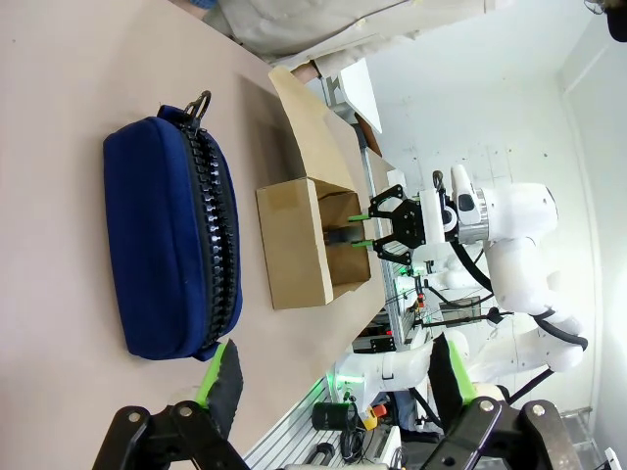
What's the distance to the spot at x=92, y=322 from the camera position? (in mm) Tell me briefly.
Relative to the camera, the spot at x=92, y=322 sits at a depth of 249 mm.
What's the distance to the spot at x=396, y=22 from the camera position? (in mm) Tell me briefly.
Relative to the camera, the spot at x=396, y=22 sits at a depth of 606 mm.
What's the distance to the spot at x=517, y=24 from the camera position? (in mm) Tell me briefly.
Relative to the camera, the spot at x=517, y=24 sits at a depth of 1953 mm.
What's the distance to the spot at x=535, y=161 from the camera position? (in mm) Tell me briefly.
Relative to the camera, the spot at x=535, y=161 sits at a depth of 2908 mm.
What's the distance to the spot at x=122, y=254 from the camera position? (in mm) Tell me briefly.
Relative to the camera, the spot at x=122, y=254 sits at a depth of 267 mm.
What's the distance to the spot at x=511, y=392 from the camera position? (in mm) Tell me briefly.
Relative to the camera, the spot at x=511, y=392 sits at a depth of 3219 mm.
